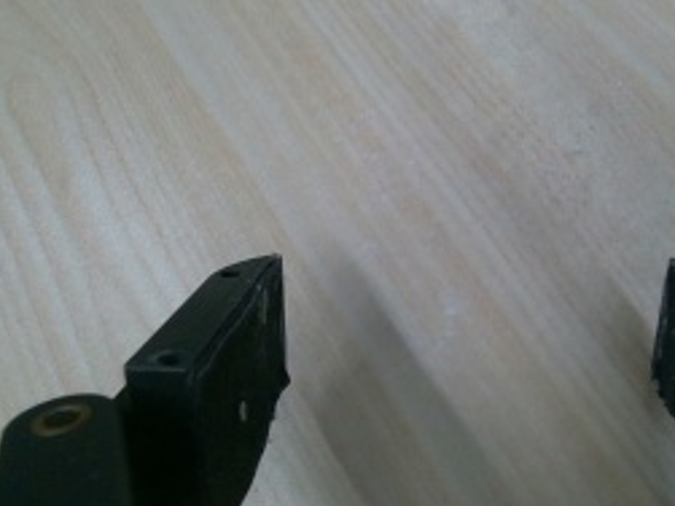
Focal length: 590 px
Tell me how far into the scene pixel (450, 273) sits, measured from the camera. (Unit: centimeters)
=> Approximately 11.6 cm.
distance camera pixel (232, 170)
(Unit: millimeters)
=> It's about 133 mm away.
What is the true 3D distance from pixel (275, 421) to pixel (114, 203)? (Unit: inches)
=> That's roughly 2.4 in.
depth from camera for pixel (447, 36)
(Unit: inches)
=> Its depth is about 5.1 in.
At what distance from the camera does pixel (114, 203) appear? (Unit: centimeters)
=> 13.7 cm from the camera.
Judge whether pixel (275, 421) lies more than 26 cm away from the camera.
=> No.
